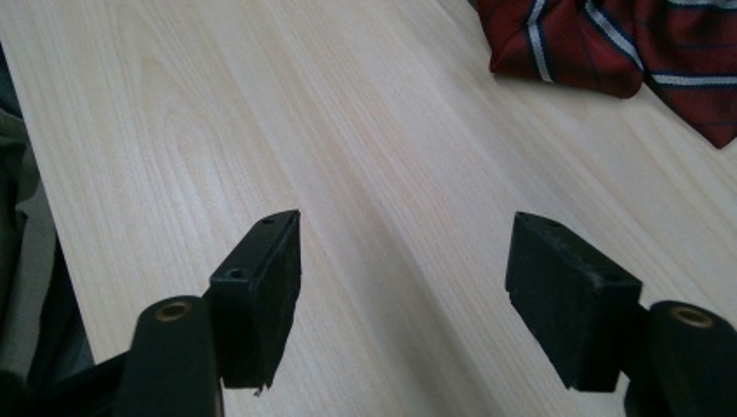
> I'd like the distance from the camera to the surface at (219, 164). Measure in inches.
7.1in
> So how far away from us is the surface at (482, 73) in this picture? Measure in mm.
181mm
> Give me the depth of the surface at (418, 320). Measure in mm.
153mm
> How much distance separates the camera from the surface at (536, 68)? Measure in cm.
16.5cm
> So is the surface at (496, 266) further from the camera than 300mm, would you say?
no
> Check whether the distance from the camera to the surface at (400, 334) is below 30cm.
yes
